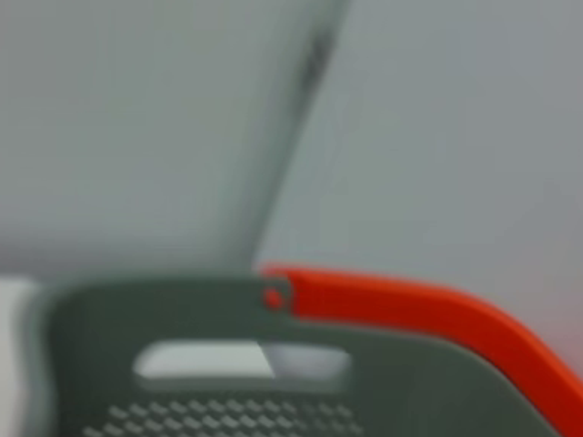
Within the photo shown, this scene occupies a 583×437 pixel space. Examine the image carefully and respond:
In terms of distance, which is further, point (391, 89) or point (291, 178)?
point (291, 178)

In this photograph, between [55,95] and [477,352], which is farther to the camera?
[55,95]

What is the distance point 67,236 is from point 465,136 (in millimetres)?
309

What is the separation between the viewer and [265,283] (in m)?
0.412

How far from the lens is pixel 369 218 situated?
61.1 centimetres

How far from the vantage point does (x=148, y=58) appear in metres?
0.616

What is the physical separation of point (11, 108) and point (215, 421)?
27.3cm

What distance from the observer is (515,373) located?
45.3cm

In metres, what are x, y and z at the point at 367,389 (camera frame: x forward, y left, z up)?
(0.469, -0.038, -0.085)

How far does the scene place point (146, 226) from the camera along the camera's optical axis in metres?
0.701

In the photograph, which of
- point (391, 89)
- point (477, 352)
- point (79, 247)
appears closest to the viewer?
point (477, 352)

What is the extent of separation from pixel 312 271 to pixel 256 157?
0.281 m

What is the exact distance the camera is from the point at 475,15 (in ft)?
1.717

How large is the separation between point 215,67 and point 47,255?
7.42 inches

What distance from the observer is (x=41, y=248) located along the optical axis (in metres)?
0.675

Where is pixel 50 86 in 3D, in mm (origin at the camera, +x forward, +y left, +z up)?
(601, 159, 87)

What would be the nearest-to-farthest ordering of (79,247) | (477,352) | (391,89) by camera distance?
(477,352) → (391,89) → (79,247)

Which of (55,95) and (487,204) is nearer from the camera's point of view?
(487,204)

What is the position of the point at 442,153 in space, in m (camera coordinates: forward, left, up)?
(0.548, -0.089, 0.039)

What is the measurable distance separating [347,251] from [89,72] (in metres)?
0.213

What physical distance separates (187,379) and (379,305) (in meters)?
0.096

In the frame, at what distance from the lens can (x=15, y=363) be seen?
57.8cm

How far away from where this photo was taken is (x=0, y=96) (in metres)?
0.593
